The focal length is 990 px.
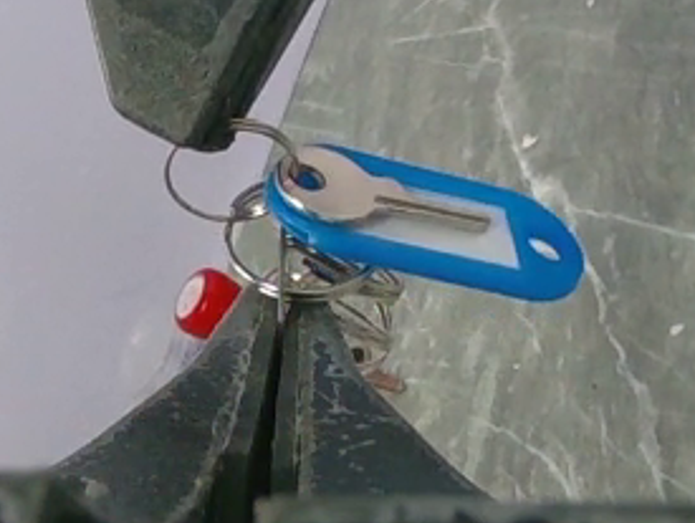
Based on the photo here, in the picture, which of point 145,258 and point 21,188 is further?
point 145,258

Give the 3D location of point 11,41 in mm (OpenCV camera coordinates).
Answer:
(-209, -137, 603)

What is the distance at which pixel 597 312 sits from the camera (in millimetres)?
390

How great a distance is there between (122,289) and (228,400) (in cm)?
56.3

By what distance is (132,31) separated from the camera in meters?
0.119

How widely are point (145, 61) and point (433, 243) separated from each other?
0.046 m

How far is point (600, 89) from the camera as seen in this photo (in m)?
0.444

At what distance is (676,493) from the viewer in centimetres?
32.9

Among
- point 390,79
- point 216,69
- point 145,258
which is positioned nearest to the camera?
point 216,69

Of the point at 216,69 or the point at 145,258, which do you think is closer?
the point at 216,69

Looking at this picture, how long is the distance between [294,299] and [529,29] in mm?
404

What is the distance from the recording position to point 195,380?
0.106 m

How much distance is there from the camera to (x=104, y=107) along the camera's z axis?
642 mm

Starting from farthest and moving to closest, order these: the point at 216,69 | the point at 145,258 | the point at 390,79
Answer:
1. the point at 145,258
2. the point at 390,79
3. the point at 216,69

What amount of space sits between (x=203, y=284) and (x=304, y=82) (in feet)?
0.798

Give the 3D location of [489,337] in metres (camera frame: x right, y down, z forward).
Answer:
(0.061, 0.032, 0.432)

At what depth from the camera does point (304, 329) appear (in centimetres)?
12.3

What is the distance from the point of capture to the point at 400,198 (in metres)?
0.143

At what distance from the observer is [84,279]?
630 mm

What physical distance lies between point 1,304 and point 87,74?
0.157 metres

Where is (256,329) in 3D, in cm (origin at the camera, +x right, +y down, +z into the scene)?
(-1.1, 0.8, 12.3)
